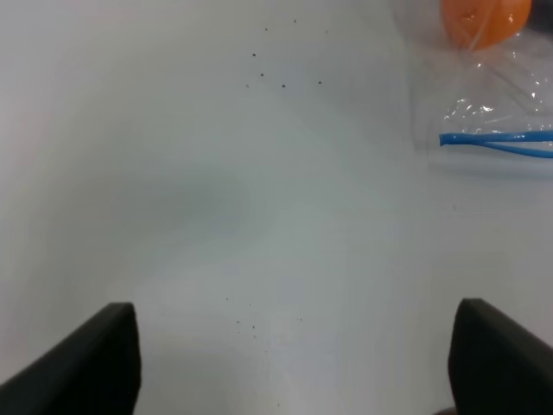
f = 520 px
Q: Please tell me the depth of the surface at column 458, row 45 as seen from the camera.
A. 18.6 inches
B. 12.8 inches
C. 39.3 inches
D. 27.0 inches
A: A.
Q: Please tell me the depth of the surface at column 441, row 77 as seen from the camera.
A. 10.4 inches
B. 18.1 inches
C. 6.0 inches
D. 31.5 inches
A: B.
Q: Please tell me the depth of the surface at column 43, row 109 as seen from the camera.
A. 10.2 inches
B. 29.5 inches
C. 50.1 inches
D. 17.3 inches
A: D.
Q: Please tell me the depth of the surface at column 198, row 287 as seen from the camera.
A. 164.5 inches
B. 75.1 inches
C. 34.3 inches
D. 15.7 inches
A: D.
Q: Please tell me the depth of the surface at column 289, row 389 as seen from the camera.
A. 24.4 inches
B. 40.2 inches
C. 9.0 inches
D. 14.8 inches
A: D.
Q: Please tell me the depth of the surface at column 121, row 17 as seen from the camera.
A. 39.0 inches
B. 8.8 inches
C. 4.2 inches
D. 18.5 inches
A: D.
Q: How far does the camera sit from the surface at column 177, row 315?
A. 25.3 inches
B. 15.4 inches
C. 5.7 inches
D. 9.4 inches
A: B.
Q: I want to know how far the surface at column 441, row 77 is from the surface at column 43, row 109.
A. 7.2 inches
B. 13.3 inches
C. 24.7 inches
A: B.
